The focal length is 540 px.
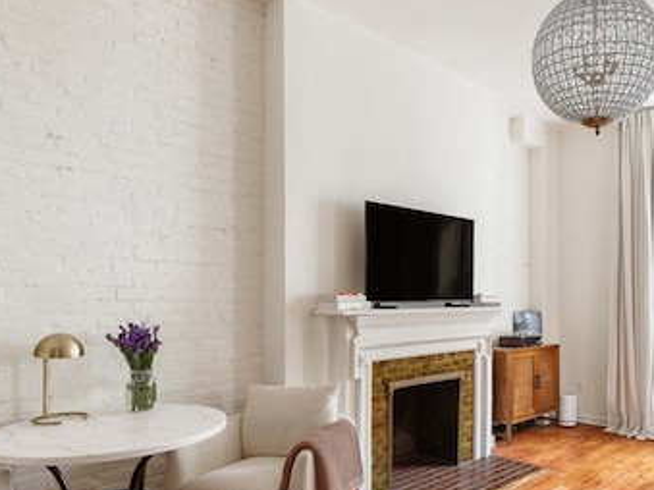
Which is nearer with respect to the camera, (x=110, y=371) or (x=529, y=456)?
(x=110, y=371)

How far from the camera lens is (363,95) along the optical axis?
362 cm

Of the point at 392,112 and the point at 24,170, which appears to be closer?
the point at 24,170

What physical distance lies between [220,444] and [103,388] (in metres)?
0.60

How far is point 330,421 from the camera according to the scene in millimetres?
2699

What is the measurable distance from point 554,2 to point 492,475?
297 centimetres

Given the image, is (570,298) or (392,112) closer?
(392,112)

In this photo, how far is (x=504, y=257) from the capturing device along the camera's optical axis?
4.74 meters

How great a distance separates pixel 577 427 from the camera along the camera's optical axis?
4.60 meters

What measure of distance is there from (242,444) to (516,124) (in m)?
3.66

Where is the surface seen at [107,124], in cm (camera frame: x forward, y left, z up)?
(292, 99, 55)

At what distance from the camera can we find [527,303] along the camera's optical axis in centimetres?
495

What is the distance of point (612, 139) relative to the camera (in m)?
4.68

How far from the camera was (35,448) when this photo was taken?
205 centimetres

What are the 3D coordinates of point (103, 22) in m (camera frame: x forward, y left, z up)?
(2.96, 0.99, 1.02)

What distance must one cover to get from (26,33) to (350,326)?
199cm

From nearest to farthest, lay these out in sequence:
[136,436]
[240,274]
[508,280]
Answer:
[136,436], [240,274], [508,280]

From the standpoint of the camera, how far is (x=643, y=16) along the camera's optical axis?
2.01m

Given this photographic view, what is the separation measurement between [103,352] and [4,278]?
50 cm

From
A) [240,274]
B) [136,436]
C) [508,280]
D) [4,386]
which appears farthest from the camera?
[508,280]

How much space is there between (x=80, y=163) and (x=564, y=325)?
4.19 metres

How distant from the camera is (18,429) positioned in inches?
92.0

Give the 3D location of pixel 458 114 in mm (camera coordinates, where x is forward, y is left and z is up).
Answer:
(4212, -1040, 1002)
